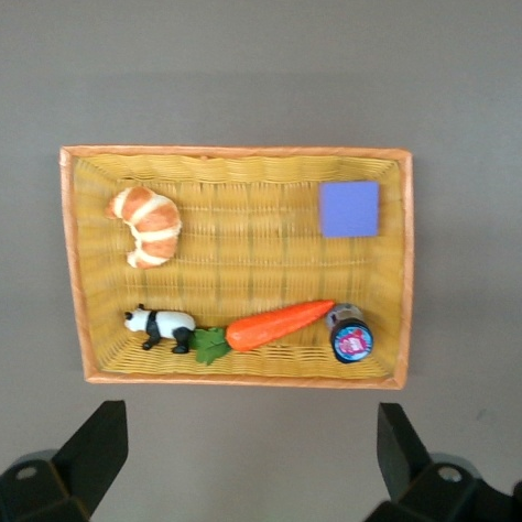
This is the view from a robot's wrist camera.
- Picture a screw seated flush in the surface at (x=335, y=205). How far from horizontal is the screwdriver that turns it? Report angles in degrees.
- Approx. 89°.
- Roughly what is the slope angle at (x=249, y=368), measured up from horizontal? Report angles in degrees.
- Approx. 73°.
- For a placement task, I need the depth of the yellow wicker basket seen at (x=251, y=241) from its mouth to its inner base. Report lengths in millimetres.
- Approx. 64 millimeters.
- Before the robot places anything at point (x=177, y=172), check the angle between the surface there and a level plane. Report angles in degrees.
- Approx. 62°.
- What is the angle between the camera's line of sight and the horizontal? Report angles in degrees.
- Approx. 80°.
